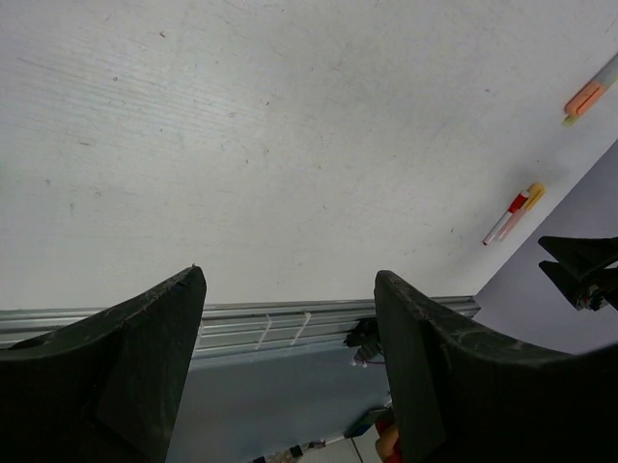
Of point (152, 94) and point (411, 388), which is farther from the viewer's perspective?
point (152, 94)

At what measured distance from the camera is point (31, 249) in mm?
303

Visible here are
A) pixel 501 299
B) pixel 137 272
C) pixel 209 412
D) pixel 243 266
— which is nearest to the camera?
pixel 137 272

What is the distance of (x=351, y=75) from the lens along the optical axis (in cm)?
33.4

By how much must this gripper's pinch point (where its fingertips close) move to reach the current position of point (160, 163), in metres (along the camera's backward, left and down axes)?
(-0.157, 0.109, -0.075)

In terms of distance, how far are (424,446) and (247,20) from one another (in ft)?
0.908

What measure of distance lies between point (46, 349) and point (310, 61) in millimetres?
292

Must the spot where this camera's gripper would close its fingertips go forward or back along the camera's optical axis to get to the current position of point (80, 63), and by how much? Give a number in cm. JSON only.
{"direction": "forward", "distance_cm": 8.8}

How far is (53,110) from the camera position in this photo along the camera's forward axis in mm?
248

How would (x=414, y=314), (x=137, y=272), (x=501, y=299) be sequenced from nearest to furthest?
(x=414, y=314), (x=137, y=272), (x=501, y=299)

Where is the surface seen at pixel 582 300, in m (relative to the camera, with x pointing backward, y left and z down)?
(-0.521, -0.391, 0.091)

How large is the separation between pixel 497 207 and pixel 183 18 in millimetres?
553

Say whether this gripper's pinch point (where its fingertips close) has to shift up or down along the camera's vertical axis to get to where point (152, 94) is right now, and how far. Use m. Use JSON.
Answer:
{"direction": "up", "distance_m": 0.118}

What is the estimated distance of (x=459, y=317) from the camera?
0.310 feet

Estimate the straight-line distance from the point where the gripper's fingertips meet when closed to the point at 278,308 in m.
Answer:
0.382

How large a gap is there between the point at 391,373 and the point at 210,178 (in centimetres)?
26.1

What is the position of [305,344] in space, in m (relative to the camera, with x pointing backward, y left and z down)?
(-0.629, -0.006, 0.182)

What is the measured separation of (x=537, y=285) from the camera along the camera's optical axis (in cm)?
79.0

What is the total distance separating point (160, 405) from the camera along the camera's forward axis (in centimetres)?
10.7

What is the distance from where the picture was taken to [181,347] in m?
0.123

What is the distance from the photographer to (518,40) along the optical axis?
0.397 m

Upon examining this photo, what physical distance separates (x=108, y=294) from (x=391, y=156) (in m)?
0.330

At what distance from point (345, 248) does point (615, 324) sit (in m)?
0.570

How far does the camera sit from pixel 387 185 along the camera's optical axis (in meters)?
0.455

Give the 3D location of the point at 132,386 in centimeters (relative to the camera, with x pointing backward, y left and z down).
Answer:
(-9.0, 4.0, 3.6)

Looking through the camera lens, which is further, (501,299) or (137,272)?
(501,299)

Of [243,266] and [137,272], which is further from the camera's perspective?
[243,266]
